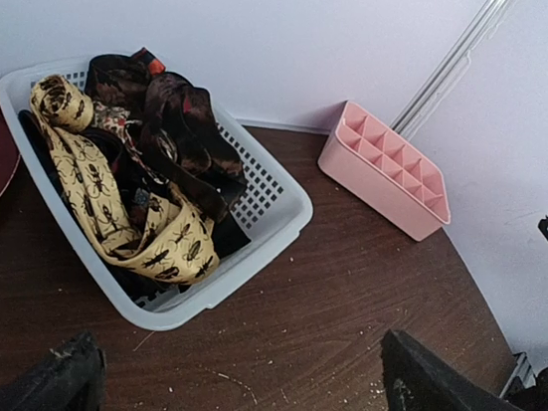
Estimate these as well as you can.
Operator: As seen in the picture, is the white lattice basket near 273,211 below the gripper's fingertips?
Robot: no
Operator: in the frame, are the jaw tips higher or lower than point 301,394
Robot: higher
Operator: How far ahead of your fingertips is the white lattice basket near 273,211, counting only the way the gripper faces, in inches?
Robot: 12.0 in
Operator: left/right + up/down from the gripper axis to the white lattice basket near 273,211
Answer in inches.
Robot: 1.5 in to the right; 4.9 in down
